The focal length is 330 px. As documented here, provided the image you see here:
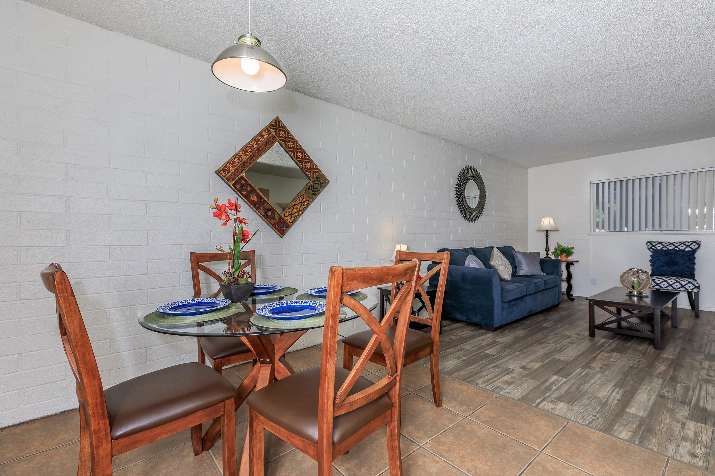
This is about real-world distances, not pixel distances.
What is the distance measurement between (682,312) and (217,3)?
21.1 feet

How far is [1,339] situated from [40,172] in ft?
3.28

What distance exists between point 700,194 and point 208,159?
6.50 meters

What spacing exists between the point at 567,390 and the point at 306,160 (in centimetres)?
281

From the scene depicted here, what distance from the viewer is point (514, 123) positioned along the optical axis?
13.2ft

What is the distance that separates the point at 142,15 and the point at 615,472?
3.59 meters

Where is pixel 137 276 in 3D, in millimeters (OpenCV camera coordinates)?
(-1544, 272, 2311)

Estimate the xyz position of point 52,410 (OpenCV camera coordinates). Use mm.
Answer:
(-1893, 1075, 2047)

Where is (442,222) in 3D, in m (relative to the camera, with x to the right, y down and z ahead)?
(1.23, -0.22, 4.74)

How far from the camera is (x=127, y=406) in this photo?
1187 mm

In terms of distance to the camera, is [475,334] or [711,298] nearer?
[475,334]

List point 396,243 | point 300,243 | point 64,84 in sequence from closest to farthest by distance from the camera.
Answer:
point 64,84 → point 300,243 → point 396,243

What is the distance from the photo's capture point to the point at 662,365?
2.70 metres

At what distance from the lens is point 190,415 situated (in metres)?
1.26

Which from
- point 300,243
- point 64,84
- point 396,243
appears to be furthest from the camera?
point 396,243

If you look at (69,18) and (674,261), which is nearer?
(69,18)

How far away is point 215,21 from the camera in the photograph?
216 centimetres

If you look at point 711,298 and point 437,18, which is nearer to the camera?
point 437,18

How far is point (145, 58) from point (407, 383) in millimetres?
3022

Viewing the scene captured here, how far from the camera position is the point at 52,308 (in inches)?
80.3

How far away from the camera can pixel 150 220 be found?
237cm

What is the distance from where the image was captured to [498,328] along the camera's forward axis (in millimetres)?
3812

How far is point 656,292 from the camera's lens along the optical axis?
151 inches
